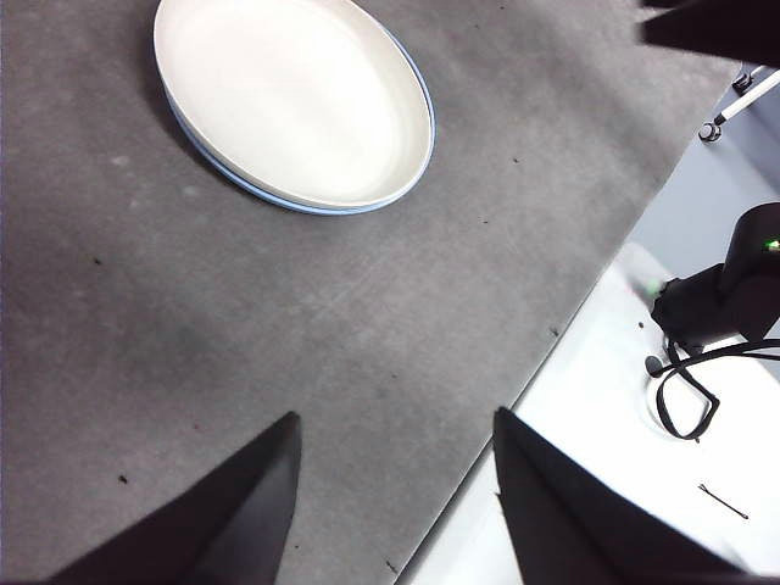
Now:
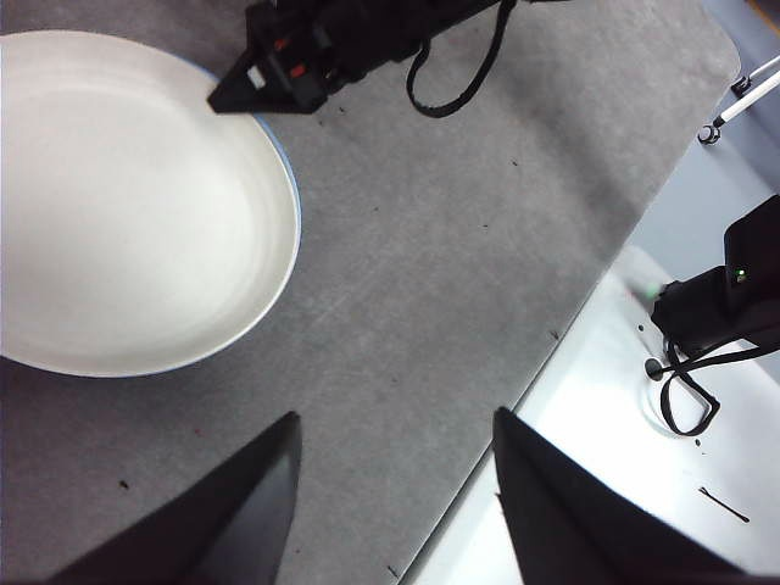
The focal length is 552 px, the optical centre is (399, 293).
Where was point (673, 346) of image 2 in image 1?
[673, 343]
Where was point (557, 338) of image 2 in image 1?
[557, 335]
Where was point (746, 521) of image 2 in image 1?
[746, 518]
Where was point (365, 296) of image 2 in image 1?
[364, 293]
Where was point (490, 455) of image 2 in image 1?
[489, 453]
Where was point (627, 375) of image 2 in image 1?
[625, 374]
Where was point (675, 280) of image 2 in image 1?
[676, 278]
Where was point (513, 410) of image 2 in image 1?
[513, 407]
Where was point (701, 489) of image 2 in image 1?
[700, 486]
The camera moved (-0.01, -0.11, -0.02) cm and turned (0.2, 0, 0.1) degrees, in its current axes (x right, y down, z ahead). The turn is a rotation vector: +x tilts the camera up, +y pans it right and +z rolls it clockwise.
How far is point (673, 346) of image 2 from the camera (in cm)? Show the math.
In image 1: (673, 343)
Lens distortion: small
Corrected for the turn = (673, 343) rotated by (-0.2, 0, -0.1) degrees = (673, 344)
Parallax in y = 344 - 346 = -2 px, too small to triangulate
Depth by eye: about 49.2 cm
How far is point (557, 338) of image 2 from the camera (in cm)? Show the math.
In image 1: (557, 335)
Lens distortion: small
Corrected for the turn = (557, 335) rotated by (-0.2, 0, -0.1) degrees = (557, 337)
Parallax in y = 337 - 338 = -1 px, too small to triangulate
Depth by eye: about 44.9 cm
